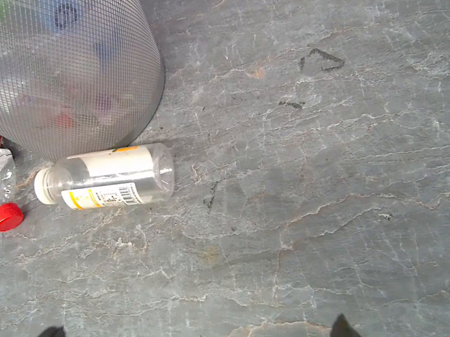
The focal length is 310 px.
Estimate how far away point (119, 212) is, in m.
0.358
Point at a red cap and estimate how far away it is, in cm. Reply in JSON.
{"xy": [6, 216], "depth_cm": 36.2}
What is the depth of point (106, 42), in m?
0.286
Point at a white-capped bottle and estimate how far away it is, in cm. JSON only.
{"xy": [126, 176], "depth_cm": 30.9}
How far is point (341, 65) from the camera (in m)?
0.358
